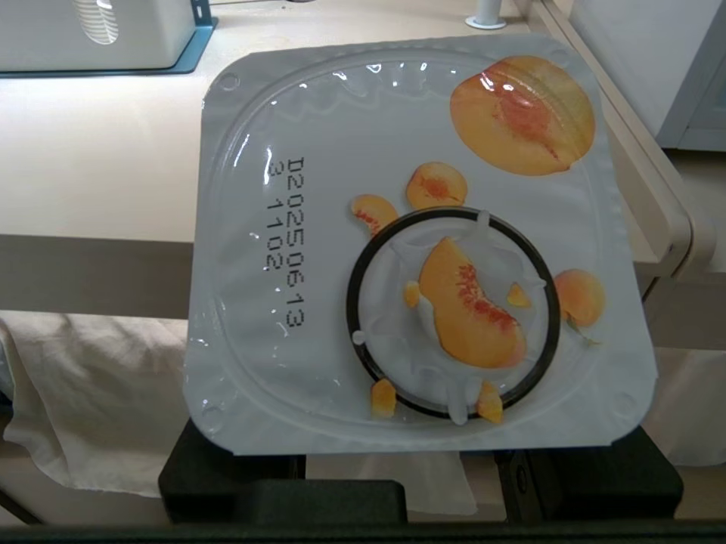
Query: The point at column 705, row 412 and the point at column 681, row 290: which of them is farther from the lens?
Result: The point at column 705, row 412.
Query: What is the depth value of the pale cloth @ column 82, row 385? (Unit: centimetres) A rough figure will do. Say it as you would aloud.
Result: Seventy-one centimetres.
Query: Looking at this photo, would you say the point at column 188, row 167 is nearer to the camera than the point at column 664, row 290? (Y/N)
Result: N.
